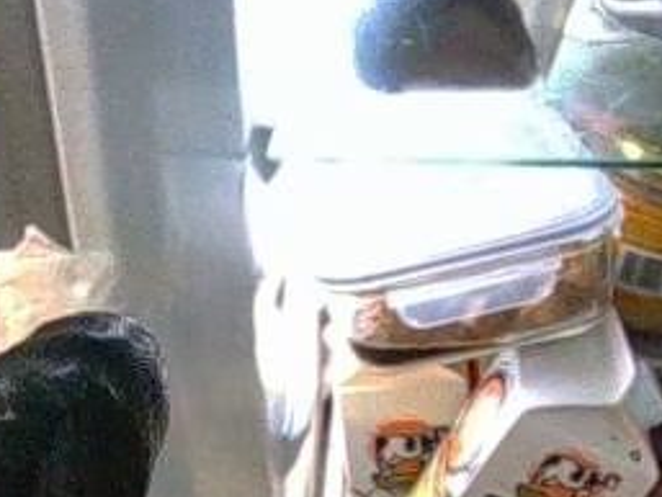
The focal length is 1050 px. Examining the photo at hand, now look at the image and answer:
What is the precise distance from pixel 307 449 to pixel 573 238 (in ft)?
0.498

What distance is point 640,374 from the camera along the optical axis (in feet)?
1.381

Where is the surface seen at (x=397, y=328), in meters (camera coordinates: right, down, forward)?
(0.028, 0.033, 0.430)

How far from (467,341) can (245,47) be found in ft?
0.520

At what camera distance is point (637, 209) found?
48.0cm

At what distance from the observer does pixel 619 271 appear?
48.8cm

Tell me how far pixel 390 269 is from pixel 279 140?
2.77 inches

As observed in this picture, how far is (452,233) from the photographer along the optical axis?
421 millimetres

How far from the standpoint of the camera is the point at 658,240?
0.480 meters

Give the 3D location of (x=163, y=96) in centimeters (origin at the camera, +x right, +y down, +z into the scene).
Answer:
(-4.1, -3.7, 26.8)

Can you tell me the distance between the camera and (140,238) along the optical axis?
25.3 cm

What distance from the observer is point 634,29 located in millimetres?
415

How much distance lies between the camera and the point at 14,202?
231mm

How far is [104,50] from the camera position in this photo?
22.8cm

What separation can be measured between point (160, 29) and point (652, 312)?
12.19 inches

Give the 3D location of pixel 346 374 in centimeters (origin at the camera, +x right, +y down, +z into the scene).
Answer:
(0.8, 6.2, 51.3)

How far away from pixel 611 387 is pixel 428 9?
0.545 feet

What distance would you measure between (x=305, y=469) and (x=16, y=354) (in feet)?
1.294
